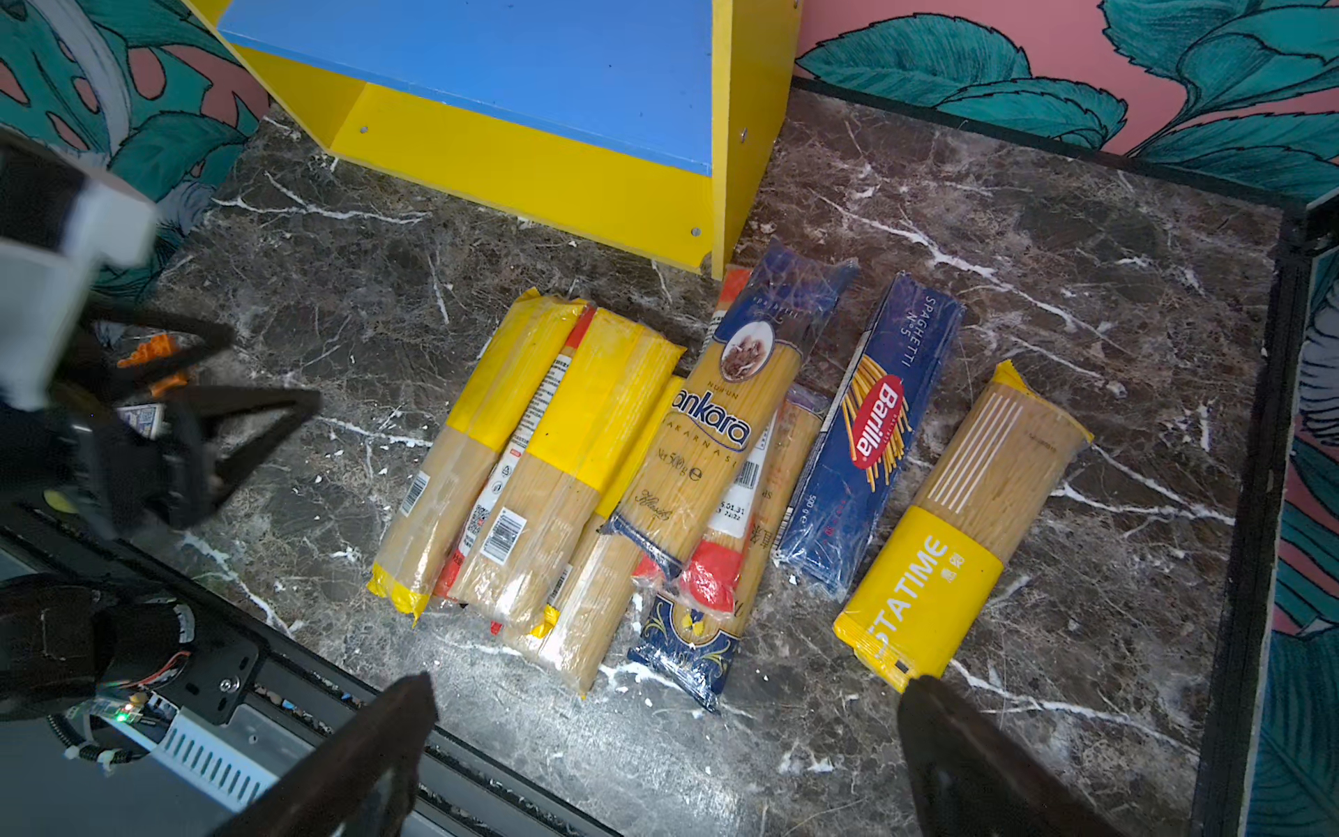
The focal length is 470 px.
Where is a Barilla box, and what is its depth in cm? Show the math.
Pixel: (904, 350)
Opposite edges: (806, 575), (930, 289)
Span in the image = √((930 − 806)² + (575 − 289)²) = 312 px
Actual span ≈ 26.2 cm
Distance from the camera = focal length × actual span / span in the image = 470 × 26.2 / 312 = 39.5 cm
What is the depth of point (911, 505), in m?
0.406
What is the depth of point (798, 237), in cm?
48.8
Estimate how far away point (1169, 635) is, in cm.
37.4
